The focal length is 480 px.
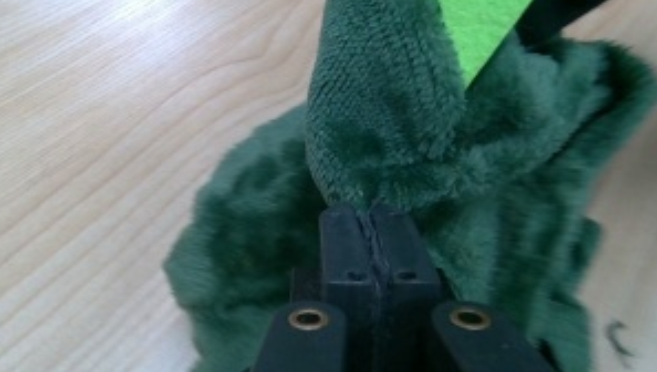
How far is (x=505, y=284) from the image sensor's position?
14.8 centimetres

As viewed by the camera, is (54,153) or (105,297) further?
(54,153)

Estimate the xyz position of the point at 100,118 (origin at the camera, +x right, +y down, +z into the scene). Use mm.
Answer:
(-102, -30, 214)

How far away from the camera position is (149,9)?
0.25m

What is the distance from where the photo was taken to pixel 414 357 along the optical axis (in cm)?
7.8

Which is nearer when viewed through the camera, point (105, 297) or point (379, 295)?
point (379, 295)

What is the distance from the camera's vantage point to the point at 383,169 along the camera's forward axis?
0.369 feet

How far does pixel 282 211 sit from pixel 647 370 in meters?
0.16

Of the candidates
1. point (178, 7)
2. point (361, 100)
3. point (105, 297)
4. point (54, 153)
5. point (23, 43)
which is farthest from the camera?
point (178, 7)

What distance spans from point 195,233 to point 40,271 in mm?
80

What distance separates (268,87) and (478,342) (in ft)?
0.62

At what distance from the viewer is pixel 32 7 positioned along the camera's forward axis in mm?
245

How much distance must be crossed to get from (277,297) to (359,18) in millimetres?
70

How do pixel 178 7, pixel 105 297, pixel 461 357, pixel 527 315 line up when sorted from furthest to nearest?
pixel 178 7, pixel 105 297, pixel 527 315, pixel 461 357

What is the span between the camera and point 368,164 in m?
0.11

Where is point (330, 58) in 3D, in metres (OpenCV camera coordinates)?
(0.000, -0.027, 0.106)

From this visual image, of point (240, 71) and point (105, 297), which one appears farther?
point (240, 71)

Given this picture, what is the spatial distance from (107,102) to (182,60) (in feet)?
0.14

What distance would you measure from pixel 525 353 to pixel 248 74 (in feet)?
0.66

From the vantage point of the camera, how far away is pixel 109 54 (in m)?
0.23

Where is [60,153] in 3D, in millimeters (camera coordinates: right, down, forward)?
(-114, -14, 202)

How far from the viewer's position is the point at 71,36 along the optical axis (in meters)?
0.24

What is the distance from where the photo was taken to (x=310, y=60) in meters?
0.25
